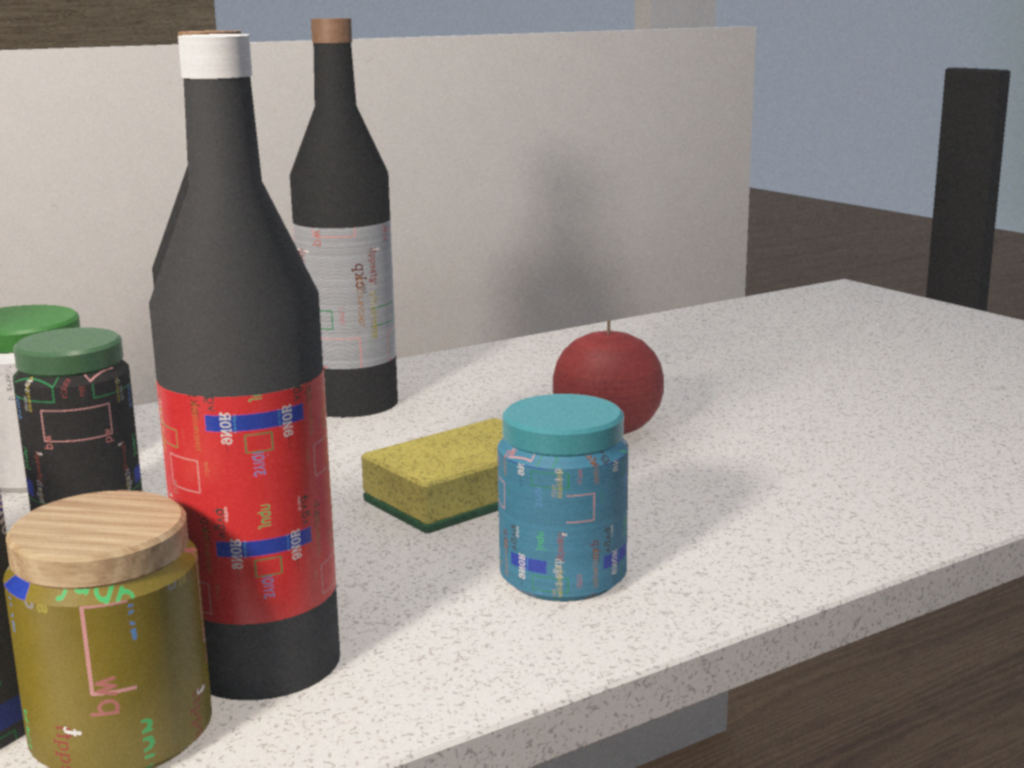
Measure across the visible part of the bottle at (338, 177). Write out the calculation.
Real size: about 30.1 cm
Edges: (331, 18), (350, 417)
Size in pixels = sqrt((350 - 331)^2 + (417 - 18)^2) = 399 px
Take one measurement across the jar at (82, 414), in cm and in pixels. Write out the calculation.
Real size: about 6.5 cm
Edges: (18, 423), (133, 408)
Size in pixels = sqrt((133 - 18)^2 + (423 - 408)^2) = 116 px
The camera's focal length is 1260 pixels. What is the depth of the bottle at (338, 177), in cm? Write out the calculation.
Depth = focal length * real size / size in pixels = 1260 * 30.1 / 399 = 95.1 cm
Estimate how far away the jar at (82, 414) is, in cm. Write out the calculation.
Depth = focal length * real size / size in pixels = 1260 * 6.5 / 116 = 70.6 cm
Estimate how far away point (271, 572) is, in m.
0.58
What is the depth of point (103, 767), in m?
0.53
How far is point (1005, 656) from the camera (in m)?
1.99
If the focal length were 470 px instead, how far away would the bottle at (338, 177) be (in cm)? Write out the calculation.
Depth = focal length * real size / size in pixels = 470 * 30.1 / 399 = 35.5 cm
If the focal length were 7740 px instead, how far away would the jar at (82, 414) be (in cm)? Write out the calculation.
Depth = focal length * real size / size in pixels = 7740 * 6.5 / 116 = 433.7 cm
